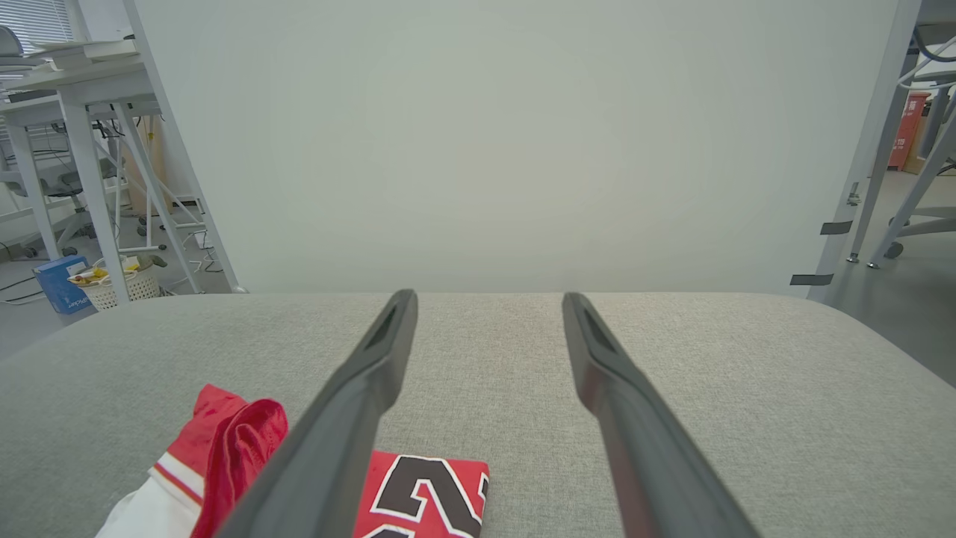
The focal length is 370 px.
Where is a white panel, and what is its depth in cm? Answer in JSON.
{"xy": [522, 149], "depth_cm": 60.8}
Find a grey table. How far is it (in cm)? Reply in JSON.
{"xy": [746, 389], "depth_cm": 29.6}
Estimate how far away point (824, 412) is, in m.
0.269
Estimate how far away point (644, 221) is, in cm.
62.1
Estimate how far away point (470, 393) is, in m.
0.311
